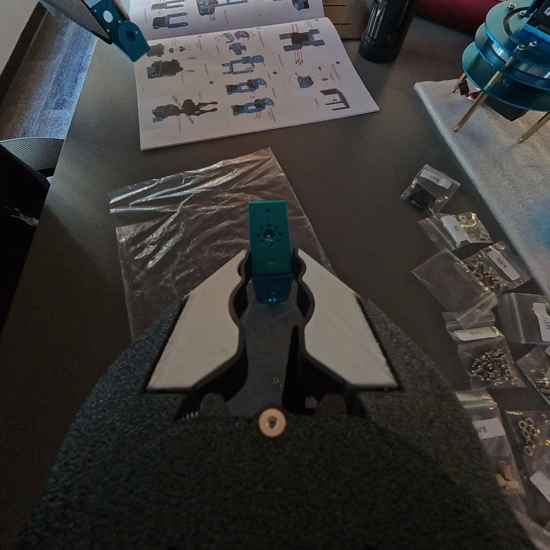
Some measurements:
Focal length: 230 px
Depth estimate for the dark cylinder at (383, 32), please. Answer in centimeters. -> In this image, the depth of the dark cylinder at (383, 32) is roughly 29.3 cm.
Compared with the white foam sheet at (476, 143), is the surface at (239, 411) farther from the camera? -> no
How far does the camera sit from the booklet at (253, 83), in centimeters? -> The camera is separated from the booklet at (253, 83) by 29.9 cm.
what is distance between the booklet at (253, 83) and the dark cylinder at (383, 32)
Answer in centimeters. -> Between the booklet at (253, 83) and the dark cylinder at (383, 32), the distance is 17.7 cm.
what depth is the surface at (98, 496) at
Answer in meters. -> The range from the camera to the surface at (98, 496) is 0.041 m.
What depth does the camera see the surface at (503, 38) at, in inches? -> The surface at (503, 38) has a depth from the camera of 8.0 in.
